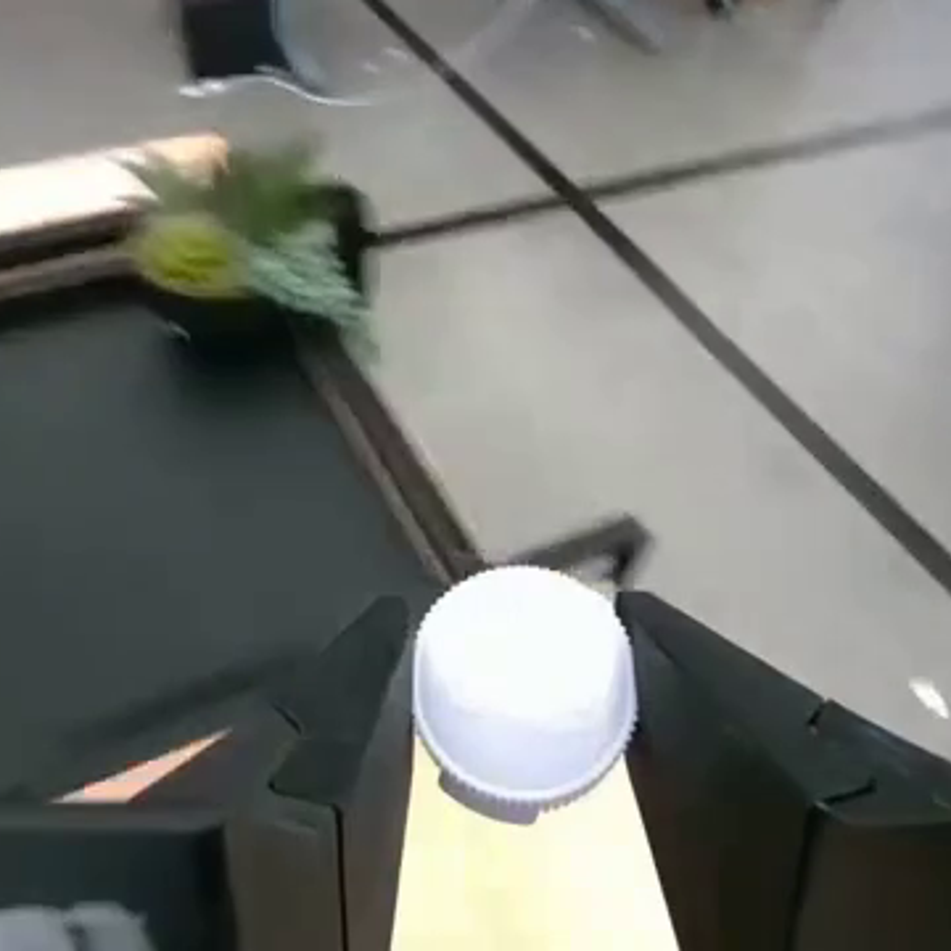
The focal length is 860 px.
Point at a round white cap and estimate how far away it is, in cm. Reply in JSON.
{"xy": [524, 659], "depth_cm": 9.5}
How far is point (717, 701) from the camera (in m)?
0.074
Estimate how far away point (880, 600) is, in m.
1.525
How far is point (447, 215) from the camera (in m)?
2.180
